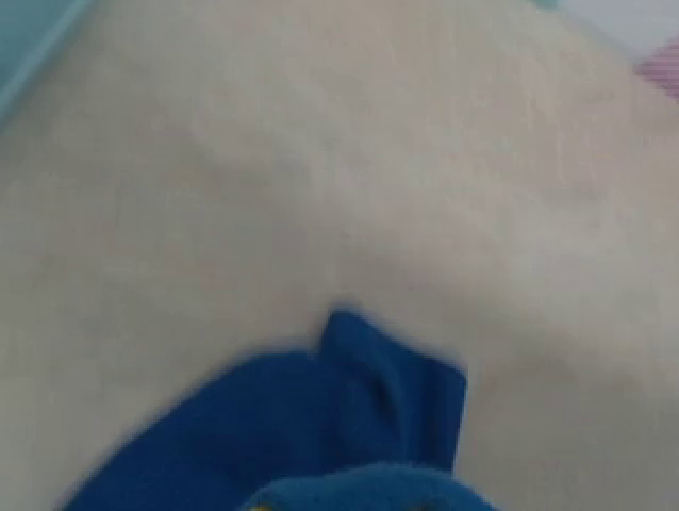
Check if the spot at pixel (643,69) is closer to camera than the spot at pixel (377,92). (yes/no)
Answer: no
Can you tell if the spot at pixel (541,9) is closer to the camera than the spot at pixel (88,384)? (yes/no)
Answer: no
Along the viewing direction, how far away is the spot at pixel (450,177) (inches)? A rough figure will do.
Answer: ~21 inches
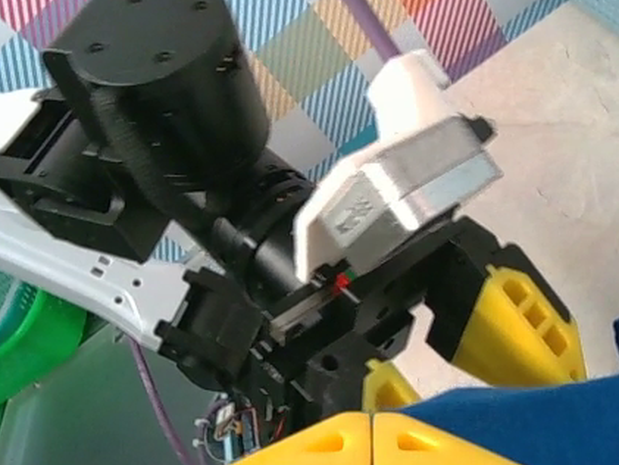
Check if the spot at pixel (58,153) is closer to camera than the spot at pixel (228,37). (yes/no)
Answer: no
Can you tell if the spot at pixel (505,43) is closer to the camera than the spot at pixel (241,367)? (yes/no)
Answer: no
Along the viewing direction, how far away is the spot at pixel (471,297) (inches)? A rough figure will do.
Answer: ~9 inches
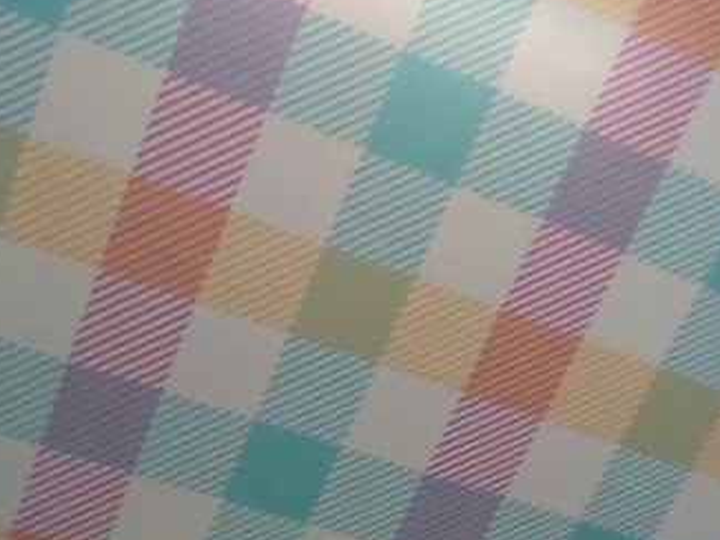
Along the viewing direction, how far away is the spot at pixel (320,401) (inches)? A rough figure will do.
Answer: ~31 inches
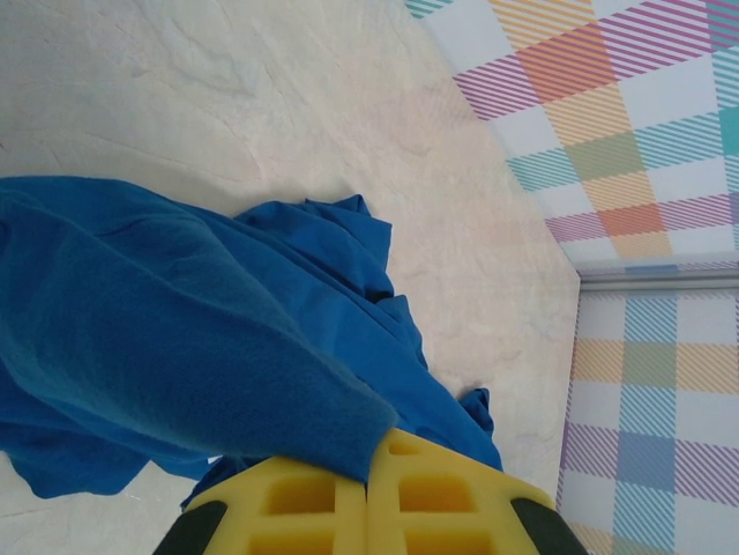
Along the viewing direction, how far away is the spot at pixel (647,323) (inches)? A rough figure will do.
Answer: ~35 inches
